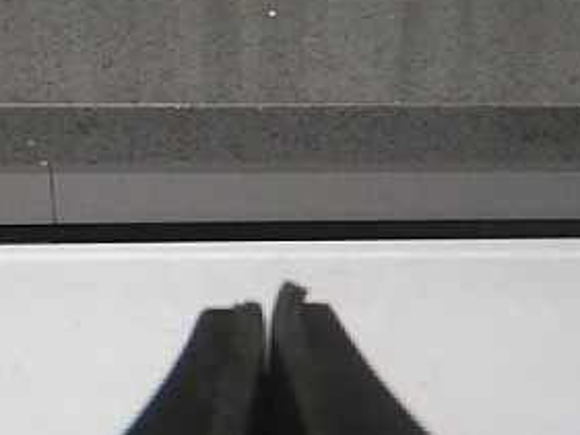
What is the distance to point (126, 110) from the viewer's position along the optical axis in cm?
57.9

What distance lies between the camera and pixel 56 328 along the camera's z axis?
0.55 meters

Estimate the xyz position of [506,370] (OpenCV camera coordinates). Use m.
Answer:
(0.112, 0.078, 0.535)

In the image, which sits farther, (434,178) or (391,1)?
(391,1)

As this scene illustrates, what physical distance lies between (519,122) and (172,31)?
0.24 m

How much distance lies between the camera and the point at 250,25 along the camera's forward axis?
694mm

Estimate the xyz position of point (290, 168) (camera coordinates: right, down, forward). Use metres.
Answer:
(0.000, -0.030, 0.611)

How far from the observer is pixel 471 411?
50.8 centimetres

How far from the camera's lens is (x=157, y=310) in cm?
57.1

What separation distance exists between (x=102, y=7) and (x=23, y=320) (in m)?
0.26

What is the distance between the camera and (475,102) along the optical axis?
23.39 inches

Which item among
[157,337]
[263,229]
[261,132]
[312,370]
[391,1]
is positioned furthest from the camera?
[391,1]

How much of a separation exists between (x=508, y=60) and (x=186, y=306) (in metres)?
0.26

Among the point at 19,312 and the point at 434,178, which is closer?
the point at 19,312

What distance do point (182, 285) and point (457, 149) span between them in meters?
0.18

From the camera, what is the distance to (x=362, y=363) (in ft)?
0.35

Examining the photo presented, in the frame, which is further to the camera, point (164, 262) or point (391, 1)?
point (391, 1)

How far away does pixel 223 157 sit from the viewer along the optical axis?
600 millimetres

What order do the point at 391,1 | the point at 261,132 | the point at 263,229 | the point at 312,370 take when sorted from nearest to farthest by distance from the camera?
the point at 312,370 < the point at 261,132 < the point at 263,229 < the point at 391,1

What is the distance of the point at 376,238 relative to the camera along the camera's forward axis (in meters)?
0.65

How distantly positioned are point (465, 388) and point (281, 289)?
12.1cm

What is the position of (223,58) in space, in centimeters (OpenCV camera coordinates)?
(-4.2, -10.2, 64.1)

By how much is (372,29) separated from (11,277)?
0.29 m
